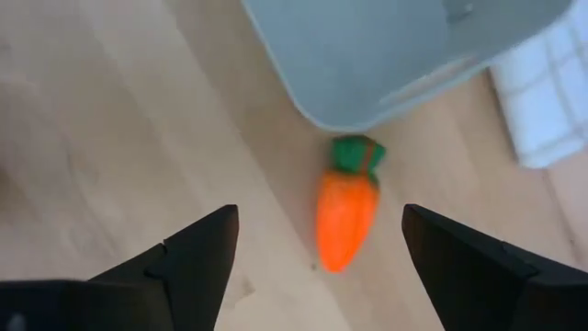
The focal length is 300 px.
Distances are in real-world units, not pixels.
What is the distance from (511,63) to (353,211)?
0.147 m

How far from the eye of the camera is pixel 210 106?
0.196m

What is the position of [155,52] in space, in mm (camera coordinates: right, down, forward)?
(-90, -74, 188)

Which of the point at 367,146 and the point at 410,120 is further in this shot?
the point at 410,120

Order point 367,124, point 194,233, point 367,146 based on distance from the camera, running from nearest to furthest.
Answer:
point 194,233
point 367,124
point 367,146

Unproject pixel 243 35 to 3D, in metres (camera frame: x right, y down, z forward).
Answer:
(-0.035, -0.086, 0.192)

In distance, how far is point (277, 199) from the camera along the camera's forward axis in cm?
20.8

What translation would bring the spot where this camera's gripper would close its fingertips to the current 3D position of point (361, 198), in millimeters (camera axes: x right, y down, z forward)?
(29, -1, 68)

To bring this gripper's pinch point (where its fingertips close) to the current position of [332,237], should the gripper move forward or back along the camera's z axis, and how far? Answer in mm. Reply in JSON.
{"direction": "forward", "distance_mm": 75}

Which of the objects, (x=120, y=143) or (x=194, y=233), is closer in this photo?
(x=194, y=233)

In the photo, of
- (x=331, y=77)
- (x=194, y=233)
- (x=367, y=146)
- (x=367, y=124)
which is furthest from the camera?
(x=331, y=77)

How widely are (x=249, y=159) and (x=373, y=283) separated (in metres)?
0.131

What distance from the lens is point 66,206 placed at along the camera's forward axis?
19.5cm

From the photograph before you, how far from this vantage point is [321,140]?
206 millimetres

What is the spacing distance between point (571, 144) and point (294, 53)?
0.672 feet

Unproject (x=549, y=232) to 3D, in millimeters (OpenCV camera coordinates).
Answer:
(197, 49, 229)

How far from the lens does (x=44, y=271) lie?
0.200m

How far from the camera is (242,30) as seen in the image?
0.191 m

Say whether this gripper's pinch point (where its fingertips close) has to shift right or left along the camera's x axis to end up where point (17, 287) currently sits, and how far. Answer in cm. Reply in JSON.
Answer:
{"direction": "left", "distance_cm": 4.3}

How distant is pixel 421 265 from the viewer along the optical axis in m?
0.095

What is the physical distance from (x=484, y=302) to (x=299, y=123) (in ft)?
0.505

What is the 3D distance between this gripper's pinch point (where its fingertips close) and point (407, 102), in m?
0.068

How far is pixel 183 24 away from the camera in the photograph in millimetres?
187

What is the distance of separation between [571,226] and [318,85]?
8.86 inches

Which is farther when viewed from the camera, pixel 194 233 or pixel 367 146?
pixel 367 146

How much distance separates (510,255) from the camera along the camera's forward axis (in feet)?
0.221
